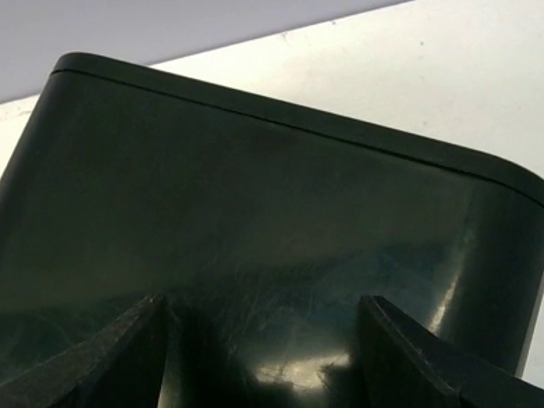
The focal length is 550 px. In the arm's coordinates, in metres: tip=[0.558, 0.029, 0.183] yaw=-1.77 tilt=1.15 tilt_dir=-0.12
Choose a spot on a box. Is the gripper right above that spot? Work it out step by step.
Box: pixel (235, 167)
Spot straight below the gripper: (269, 317)
Offset right in the image: about -0.011 m
Offset up in the image: about 0.048 m
Image right, in the arm's axes = (cos(yaw), sin(yaw)) = (cos(-1.77), sin(-1.77)) = (-0.198, -0.980)
Image up, in the arm's axes = (-sin(yaw), cos(yaw)) = (0.980, -0.198)
Move = offset right * image right + offset up * image up = -0.011 * (-0.198, -0.980) + 0.048 * (0.980, -0.198) = (0.049, 0.001) m
Target = tip + move = (0.558, 0.029) + (0.049, 0.001) = (0.607, 0.030) m
Distance to move = sqrt(0.049^2 + 0.001^2) = 0.049 m
Lined up (within 0.02 m)? 0.049 >= 0.02, so no
